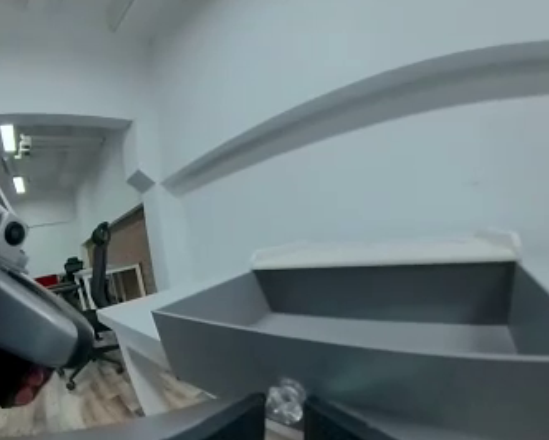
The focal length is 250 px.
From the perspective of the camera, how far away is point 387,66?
0.961m

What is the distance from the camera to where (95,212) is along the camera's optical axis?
4.341m

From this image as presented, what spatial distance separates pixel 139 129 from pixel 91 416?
235.6cm

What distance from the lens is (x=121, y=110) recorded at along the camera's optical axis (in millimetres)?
2166

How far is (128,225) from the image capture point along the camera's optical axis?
336.3 centimetres

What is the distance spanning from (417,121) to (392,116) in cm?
12.0

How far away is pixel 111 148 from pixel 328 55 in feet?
11.727

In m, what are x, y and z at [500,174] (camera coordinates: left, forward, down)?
(-0.904, 0.811, -0.227)

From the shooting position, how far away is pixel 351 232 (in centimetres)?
125.6

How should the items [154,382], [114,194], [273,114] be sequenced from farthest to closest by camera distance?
[114,194]
[273,114]
[154,382]

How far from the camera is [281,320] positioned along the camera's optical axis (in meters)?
0.233

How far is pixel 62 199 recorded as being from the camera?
5.088m

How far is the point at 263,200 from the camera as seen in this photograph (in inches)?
65.11

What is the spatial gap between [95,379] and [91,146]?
4111 millimetres

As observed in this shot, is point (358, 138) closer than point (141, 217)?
Yes

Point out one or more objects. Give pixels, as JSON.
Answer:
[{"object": "small clear knob", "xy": [285, 402]}]

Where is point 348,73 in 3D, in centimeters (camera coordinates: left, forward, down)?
(-32.5, 107.8, -68.2)

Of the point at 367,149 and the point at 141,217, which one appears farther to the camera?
the point at 141,217
